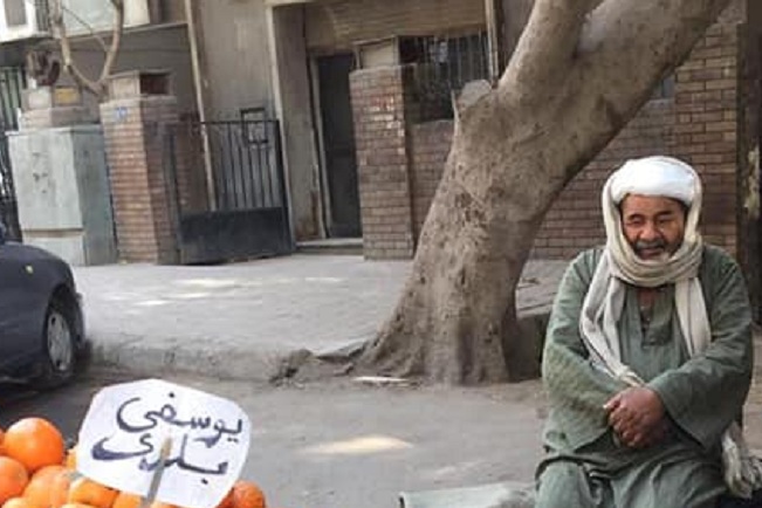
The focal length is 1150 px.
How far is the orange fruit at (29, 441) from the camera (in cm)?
295.7
